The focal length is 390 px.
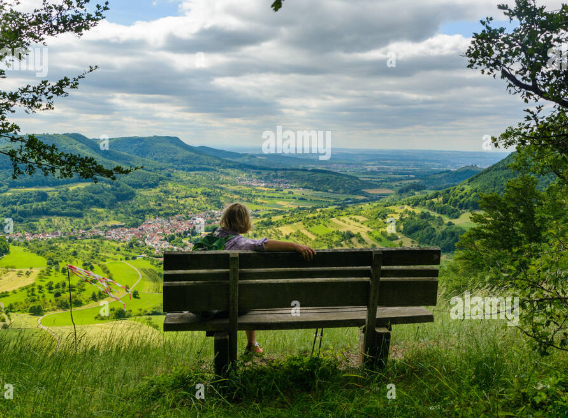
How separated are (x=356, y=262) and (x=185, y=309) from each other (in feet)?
5.01

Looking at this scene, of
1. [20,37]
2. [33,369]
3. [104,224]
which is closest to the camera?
[33,369]

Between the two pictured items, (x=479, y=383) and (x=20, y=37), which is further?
(x=20, y=37)

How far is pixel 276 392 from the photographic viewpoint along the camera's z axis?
3.31m

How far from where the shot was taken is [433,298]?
12.5 feet

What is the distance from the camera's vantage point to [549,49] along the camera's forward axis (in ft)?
7.68

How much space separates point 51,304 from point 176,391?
51.1 metres

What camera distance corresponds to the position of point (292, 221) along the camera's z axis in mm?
50440

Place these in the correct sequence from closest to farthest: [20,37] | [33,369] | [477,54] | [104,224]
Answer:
1. [477,54]
2. [33,369]
3. [20,37]
4. [104,224]

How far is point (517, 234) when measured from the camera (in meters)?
16.4

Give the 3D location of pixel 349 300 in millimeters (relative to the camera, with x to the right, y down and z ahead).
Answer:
(605, 817, 3630)

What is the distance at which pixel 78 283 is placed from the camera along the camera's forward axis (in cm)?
5764

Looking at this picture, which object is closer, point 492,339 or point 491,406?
point 491,406

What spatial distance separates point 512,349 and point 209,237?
316 centimetres

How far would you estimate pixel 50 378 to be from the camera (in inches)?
140

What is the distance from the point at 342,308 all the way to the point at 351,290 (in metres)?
0.53

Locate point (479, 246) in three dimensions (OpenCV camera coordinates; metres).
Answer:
(9.01, 1.68, 17.87)

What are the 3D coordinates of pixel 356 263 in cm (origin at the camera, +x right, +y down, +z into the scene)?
(66, 48, 356)

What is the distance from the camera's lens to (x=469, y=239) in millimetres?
18759

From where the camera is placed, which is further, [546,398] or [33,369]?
[33,369]

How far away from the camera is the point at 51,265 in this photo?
183 ft

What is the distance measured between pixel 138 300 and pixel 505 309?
4877 centimetres

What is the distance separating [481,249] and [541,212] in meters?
3.39
